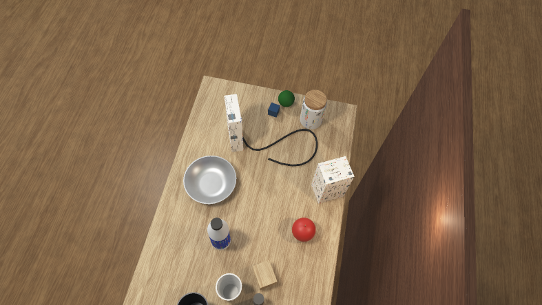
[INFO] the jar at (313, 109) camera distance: 4.2 feet.
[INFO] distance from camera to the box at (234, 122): 3.9 feet.
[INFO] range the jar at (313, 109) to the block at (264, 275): 1.7 feet.
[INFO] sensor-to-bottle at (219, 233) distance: 3.5 feet.
